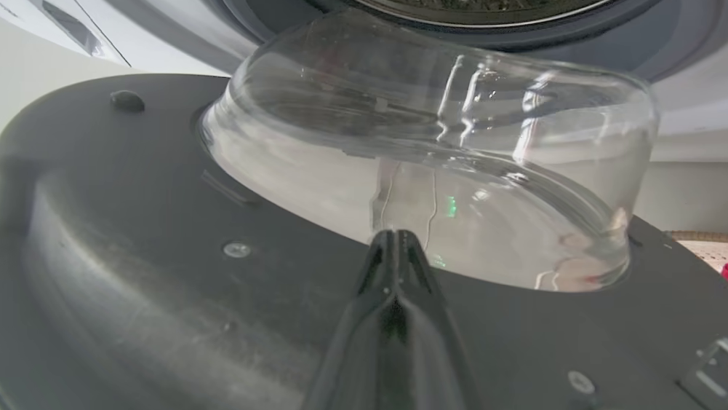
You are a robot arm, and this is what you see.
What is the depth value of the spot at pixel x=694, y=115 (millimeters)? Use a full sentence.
The distance from the camera to the spot at pixel x=694, y=115 is 298 millimeters.
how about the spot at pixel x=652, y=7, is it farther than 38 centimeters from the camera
No.
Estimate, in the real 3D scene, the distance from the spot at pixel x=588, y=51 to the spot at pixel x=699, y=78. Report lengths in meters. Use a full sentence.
As the crow flies, the spot at pixel x=588, y=51 to the spot at pixel x=699, y=78 is 0.09 meters.
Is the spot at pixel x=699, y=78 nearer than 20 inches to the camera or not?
Yes.
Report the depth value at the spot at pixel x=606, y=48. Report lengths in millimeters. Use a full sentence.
From the viewpoint of this photo, the spot at pixel x=606, y=48 is 284 millimeters away.
